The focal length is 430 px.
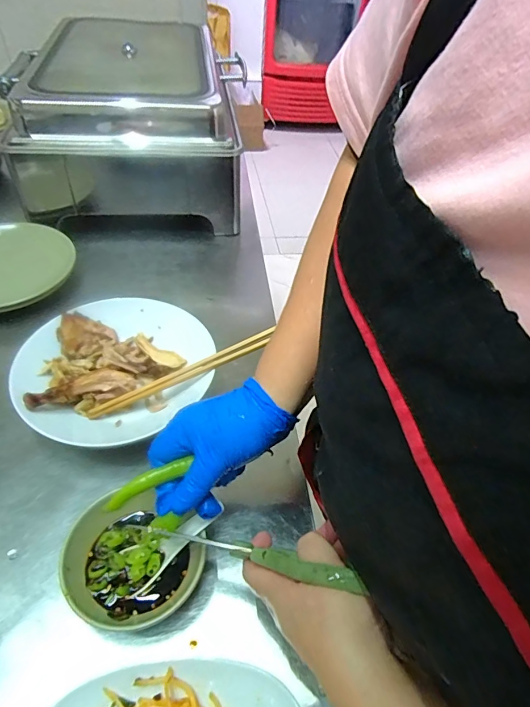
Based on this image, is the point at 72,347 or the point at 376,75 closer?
the point at 376,75

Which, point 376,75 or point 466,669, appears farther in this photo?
point 376,75

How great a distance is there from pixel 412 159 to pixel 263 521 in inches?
14.00

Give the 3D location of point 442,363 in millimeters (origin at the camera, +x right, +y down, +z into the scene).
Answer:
(63, 4, 152)

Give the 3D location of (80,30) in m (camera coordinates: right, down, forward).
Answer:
(-0.353, -0.616, 0.862)

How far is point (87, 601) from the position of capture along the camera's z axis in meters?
0.33

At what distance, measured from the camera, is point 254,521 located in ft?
1.38

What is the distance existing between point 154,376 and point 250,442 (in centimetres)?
22.5

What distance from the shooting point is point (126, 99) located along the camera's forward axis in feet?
2.15

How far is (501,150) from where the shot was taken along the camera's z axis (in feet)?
0.47

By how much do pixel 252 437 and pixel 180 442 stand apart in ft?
0.20

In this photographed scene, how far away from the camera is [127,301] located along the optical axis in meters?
0.55

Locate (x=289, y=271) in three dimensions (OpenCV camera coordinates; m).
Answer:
(0.122, -0.392, 2.102)

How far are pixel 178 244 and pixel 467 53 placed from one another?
65.8 centimetres

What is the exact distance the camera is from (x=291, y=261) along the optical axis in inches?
83.03

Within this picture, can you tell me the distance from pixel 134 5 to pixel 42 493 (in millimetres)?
1634

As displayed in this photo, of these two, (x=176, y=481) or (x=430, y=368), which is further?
(x=176, y=481)

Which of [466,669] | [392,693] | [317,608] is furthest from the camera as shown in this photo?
[317,608]

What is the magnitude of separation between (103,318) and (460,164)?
46.9 centimetres

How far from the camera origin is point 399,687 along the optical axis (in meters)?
0.21

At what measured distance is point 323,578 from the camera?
9.93 inches

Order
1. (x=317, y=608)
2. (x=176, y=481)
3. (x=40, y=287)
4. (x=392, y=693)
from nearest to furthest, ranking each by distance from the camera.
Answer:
(x=392, y=693) < (x=317, y=608) < (x=176, y=481) < (x=40, y=287)

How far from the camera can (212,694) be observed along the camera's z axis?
0.975 ft
